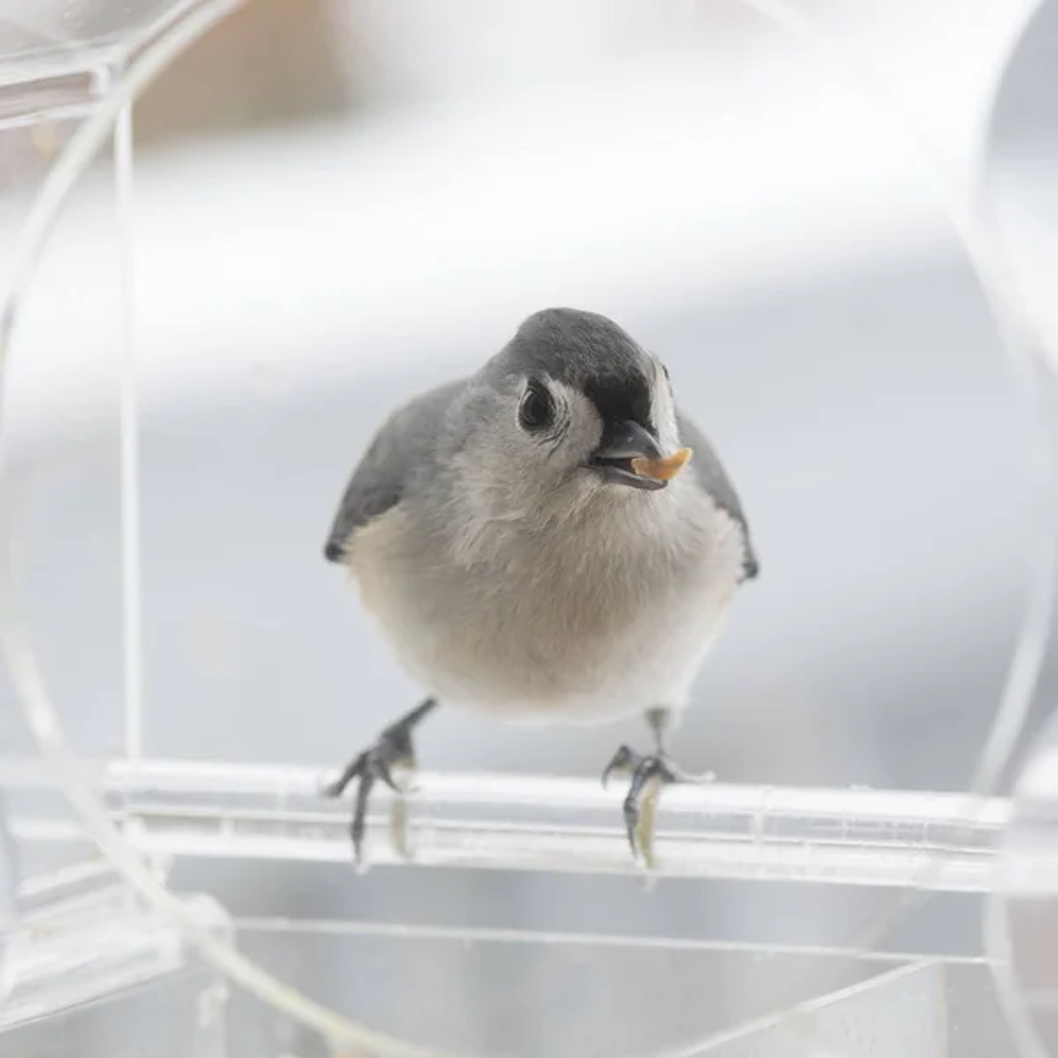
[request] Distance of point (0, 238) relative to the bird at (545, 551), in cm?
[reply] 9.2cm
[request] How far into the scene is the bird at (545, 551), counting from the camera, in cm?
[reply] 35.3cm
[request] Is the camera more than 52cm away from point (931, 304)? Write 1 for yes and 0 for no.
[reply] 0
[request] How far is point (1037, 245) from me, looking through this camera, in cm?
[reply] 37.0cm
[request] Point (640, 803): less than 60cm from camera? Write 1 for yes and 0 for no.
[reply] 1
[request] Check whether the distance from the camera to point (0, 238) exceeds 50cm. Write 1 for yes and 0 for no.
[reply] 0
